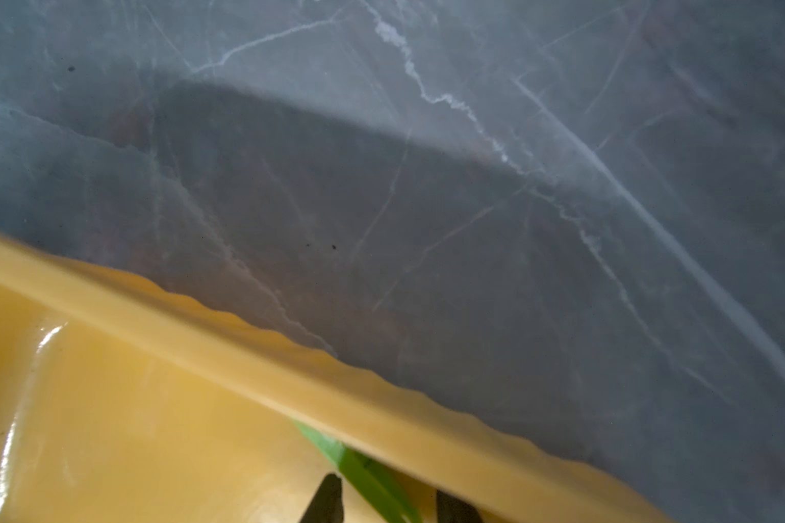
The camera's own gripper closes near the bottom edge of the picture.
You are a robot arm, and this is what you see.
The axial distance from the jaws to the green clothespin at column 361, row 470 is 0.7 cm.
